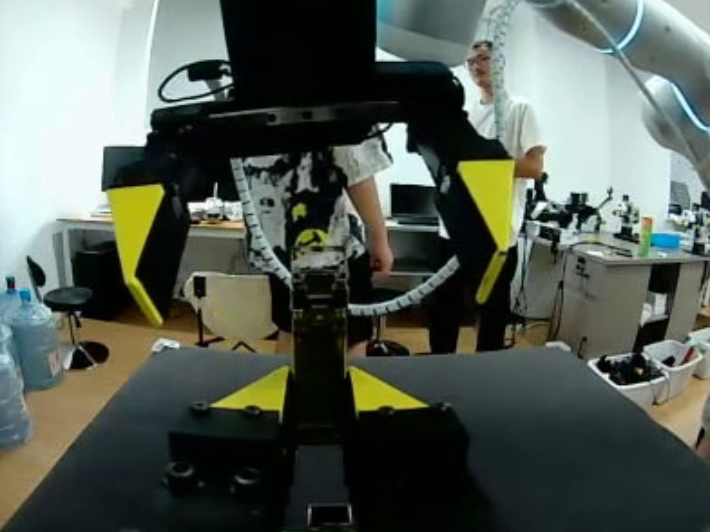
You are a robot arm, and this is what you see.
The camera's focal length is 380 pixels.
Operator: Hey, which is nearer the camera, the spot at (x=508, y=380) or the spot at (x=38, y=190)?
Robot: the spot at (x=508, y=380)
Operator: in the picture how much farther away the spot at (x=605, y=84) is than the spot at (x=31, y=301)
[feet]
Robot: 3.9 feet
Operator: Does the spot at (x=596, y=140) appear deeper in the image than the spot at (x=533, y=344)?
Robot: yep
Operator: Is it more than 2 feet from the camera to the spot at (x=24, y=111)?
Robot: yep
Operator: Please compute the straight-line distance between the spot at (x=24, y=111) and the spot at (x=533, y=344). [feet]
Robot: 11.3 feet
